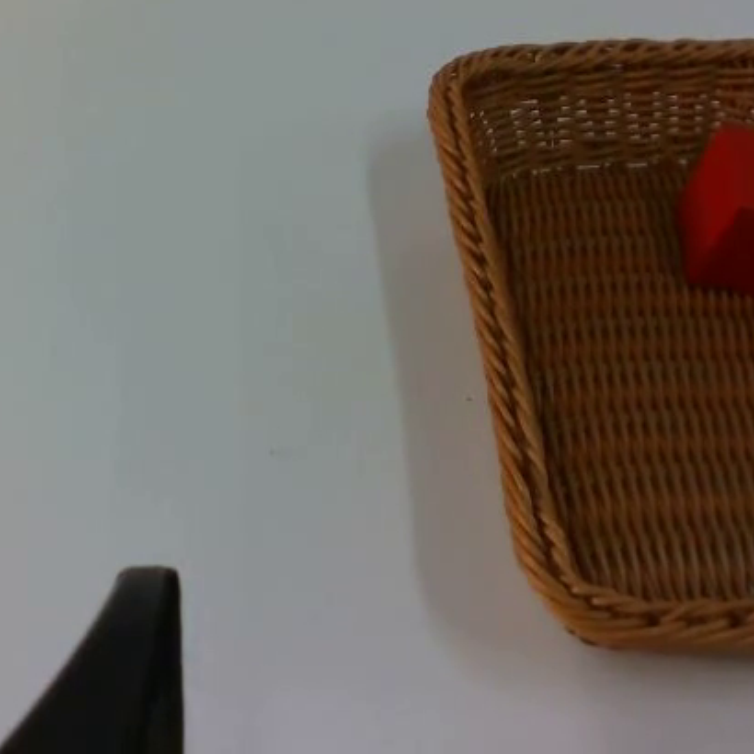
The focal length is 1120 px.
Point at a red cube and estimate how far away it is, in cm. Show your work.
Pixel: (738, 197)
Edges: (735, 125), (735, 289)
Span in the image = 289 - 125 = 164 px
Physical span: about 6.9 cm
Depth = focal length * physical span / span in the image = 1120 * 6.9 / 164 = 47.1 cm
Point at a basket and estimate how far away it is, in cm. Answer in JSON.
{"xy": [639, 387], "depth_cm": 46.1}
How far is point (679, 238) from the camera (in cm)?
50.9
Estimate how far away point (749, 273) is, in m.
0.475
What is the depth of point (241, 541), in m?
0.440
